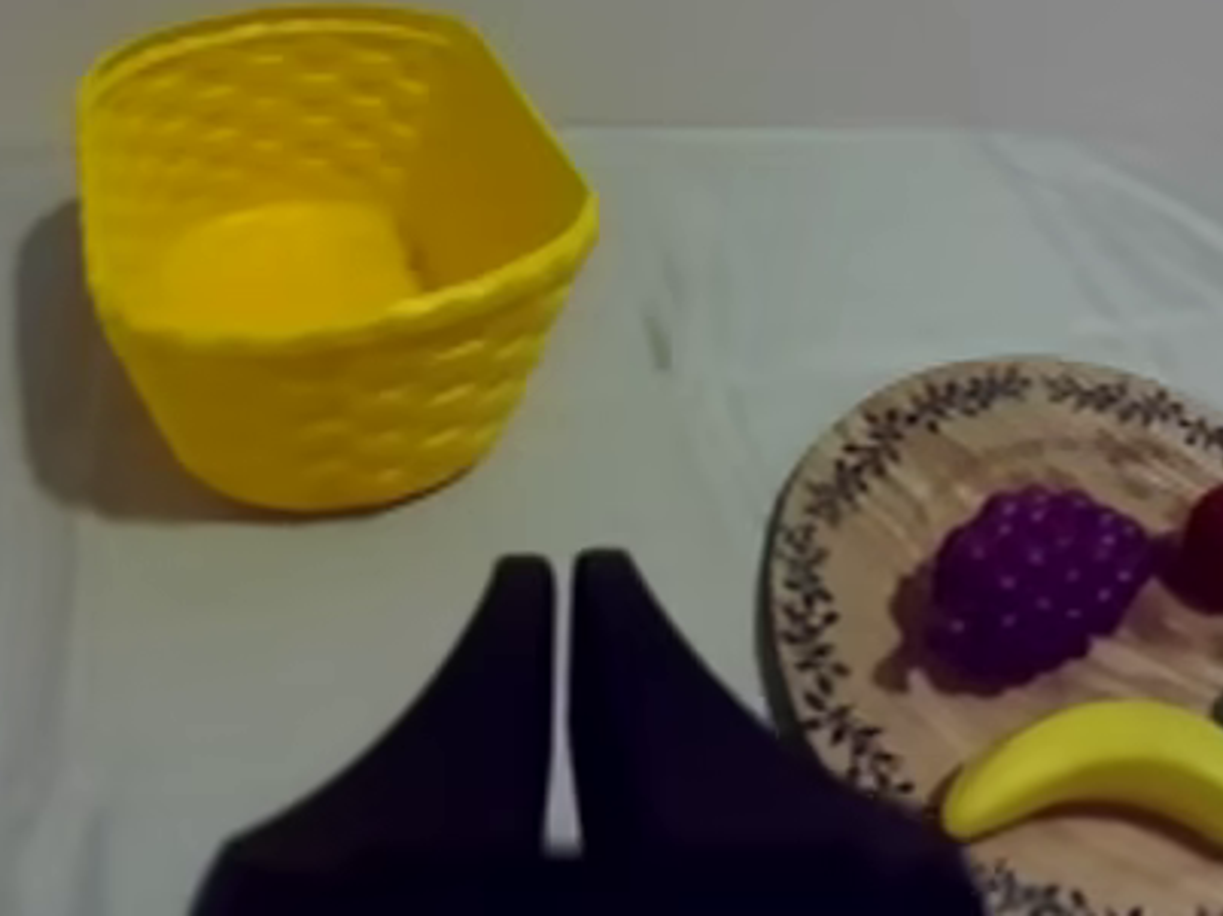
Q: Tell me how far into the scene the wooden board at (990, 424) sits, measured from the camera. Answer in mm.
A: Around 525 mm.
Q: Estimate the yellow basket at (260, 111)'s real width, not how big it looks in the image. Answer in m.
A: Around 0.179 m.
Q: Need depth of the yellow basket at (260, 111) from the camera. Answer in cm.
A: Around 57.1 cm.
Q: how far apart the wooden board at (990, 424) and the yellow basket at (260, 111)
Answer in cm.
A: Around 38.7 cm.
